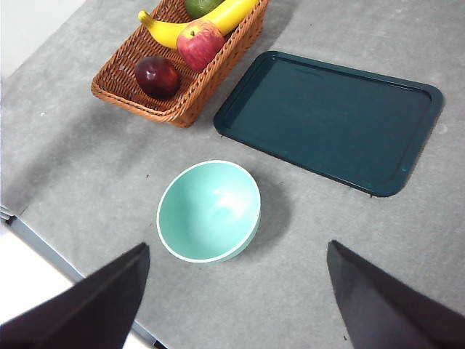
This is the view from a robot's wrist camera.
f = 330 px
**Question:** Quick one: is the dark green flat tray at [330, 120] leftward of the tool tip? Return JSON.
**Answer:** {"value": false}

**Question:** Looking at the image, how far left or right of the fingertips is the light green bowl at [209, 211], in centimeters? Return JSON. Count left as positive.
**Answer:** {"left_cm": 3.7}

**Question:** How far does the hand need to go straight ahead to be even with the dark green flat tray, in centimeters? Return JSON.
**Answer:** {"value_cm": 31.9}

